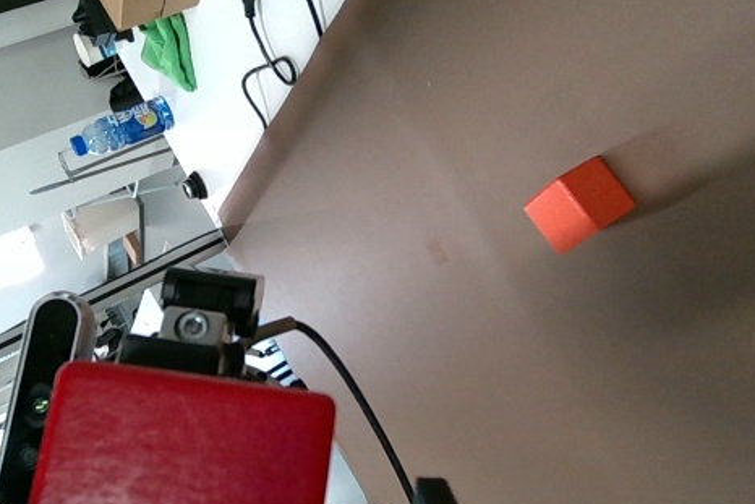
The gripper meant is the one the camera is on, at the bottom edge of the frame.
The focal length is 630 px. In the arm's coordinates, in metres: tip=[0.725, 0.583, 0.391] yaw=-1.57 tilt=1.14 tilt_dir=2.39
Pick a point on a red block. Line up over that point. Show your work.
Red block: at (585, 198)
Spot straight below the gripper: right of the image
Error right in the image: about -0.106 m
Error up in the image: about -0.151 m
Image right, in the arm's axes = (cos(yaw), sin(yaw)) = (cos(-1.57), sin(-1.57)) = (0.001, -1.000)
Image up, in the arm's axes = (-sin(yaw), cos(yaw)) = (1.000, 0.001)
Move = error right * image right + error up * image up = -0.106 * (0.001, -1.000) + (-0.151) * (1.000, 0.001) = (-0.151, 0.106) m
New position = tip + move = (0.725, 0.583) + (-0.151, 0.106) = (0.574, 0.689) m
Length of the move = sqrt((-0.151)^2 + 0.106^2) = 0.184 m
Lined up already (within 0.02 m)? 0.184 >= 0.02, so no
